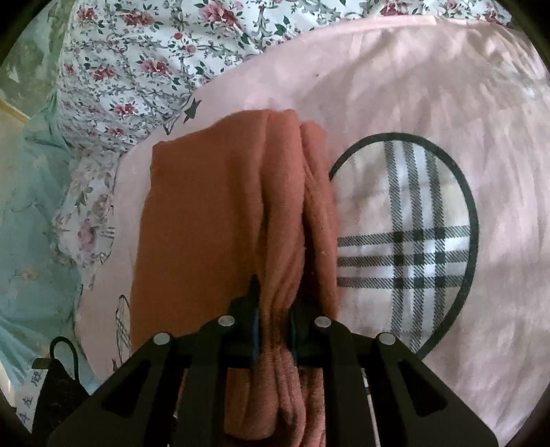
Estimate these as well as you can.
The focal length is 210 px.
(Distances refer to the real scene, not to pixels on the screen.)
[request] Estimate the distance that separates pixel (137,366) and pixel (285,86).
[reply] 24.5 centimeters
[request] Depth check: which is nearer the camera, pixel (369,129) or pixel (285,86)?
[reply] Pixel (369,129)
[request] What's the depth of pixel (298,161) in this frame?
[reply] 11.2 centimeters
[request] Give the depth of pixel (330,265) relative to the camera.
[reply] 9.9 centimeters
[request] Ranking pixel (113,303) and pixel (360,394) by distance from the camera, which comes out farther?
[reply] Pixel (113,303)
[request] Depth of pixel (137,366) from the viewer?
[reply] 4.8 centimeters
